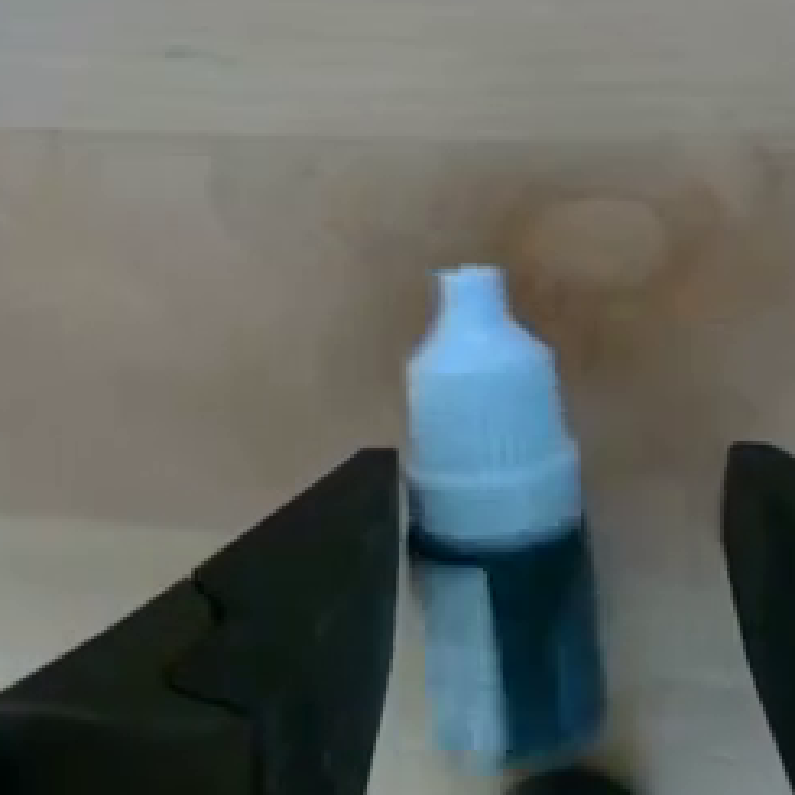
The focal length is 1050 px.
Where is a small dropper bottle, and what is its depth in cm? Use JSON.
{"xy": [491, 537], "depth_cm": 9.4}
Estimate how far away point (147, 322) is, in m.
0.120
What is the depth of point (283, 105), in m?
0.111
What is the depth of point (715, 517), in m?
0.116
